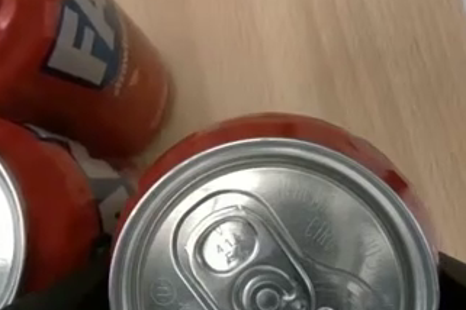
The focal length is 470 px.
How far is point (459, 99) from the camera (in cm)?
19.7
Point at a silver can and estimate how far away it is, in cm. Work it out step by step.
Pixel: (276, 294)
Edge pixels: (110, 286), (437, 292)
Span in the image = √((437 − 110)² + (292 − 286)²) = 327 px
Actual span ≈ 5.3 cm
Depth = focal length × actual span ÷ span in the image = 470 × 5.3 ÷ 327 = 7.6 cm
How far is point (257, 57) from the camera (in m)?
0.215
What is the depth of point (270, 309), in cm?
7.8
